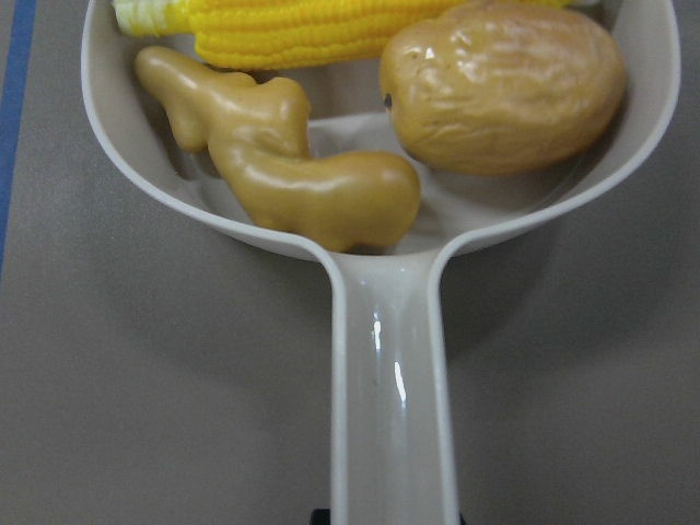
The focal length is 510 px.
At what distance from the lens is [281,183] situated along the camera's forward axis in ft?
0.558

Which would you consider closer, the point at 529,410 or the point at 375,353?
the point at 375,353

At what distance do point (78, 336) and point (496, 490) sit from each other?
173mm

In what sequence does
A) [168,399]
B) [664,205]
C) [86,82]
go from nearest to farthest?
[86,82] < [168,399] < [664,205]

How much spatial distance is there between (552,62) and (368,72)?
85 millimetres

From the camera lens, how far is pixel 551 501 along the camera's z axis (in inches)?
7.50

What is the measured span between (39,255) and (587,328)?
0.749 feet

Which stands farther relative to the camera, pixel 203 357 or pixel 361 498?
pixel 203 357

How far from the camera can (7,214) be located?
0.216 m

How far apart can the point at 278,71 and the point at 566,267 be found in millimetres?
146

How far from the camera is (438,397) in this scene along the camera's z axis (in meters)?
0.127

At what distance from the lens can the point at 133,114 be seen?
19.3 centimetres

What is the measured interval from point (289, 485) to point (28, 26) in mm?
240

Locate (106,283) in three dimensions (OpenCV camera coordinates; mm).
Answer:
(-100, 8, 209)

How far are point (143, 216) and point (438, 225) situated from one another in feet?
0.406

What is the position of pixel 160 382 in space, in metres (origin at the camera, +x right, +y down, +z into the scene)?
(-0.074, 0.046, 0.199)

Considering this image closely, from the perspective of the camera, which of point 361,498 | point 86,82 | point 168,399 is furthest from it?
point 168,399

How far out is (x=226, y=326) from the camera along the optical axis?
205mm

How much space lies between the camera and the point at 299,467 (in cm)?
19.2

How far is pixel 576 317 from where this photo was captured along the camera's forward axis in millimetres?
209

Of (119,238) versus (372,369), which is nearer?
(372,369)

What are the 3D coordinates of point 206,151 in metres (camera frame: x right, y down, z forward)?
(-0.059, -0.047, 0.208)

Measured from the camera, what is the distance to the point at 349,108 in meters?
0.224
